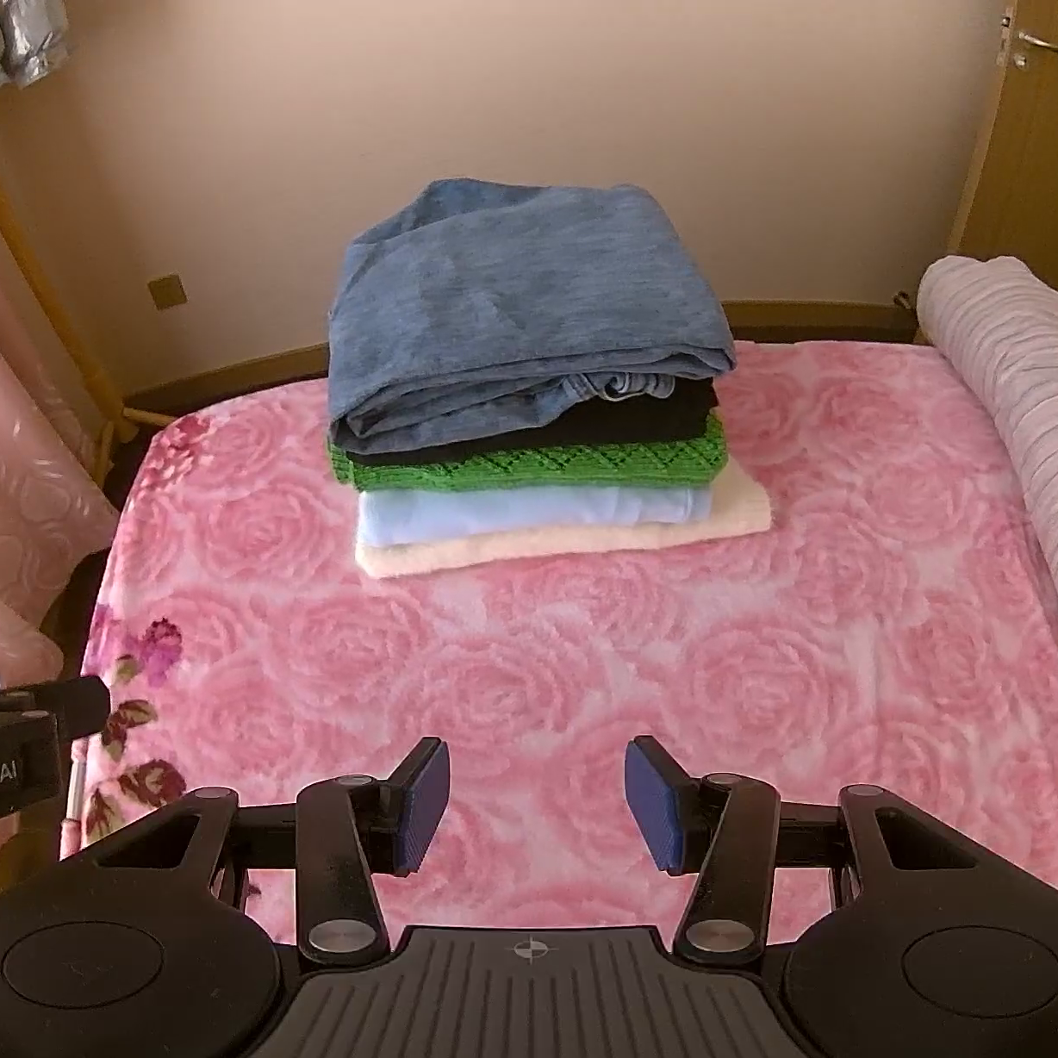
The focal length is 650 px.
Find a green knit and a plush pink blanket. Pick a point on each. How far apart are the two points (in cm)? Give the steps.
Green knit: at (696, 460), depth: about 45.6 cm
Plush pink blanket: at (883, 639), depth: about 48.2 cm
Difference across the image: about 22.0 cm
Depth difference = 48.2 - 45.6 = 2.6 cm
Distance = sqrt(difference across the image^2 + depth difference^2) = sqrt(22.0^2 + 2.6^2) = 22.2 cm
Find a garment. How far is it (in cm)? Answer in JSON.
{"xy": [486, 308], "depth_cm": 36.5}
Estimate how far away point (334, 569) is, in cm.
52.1
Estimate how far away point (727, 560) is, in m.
0.525
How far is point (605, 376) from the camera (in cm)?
36.4
